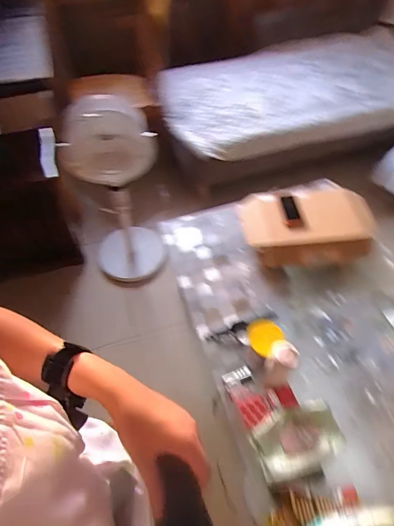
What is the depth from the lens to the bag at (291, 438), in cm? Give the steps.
Edge pixels: (257, 458), (338, 425)
True size parallel to the image plane ~ 21.2 cm
Size in pixels = sqrt((338 - 257)**2 + (458 - 425)**2) = 87 px
Focal length ~ 360 px
Depth = focal length * true size / size in pixels = 360 * 21.2 / 87 = 87.7 cm
